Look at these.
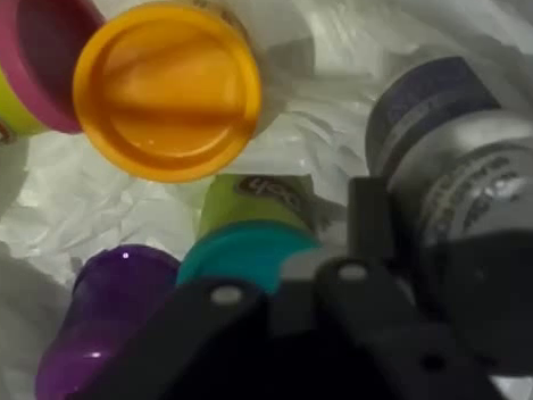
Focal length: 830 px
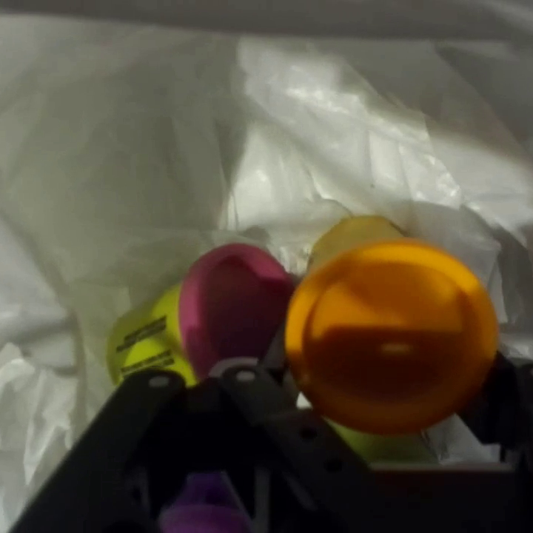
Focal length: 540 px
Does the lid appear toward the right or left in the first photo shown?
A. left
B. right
A
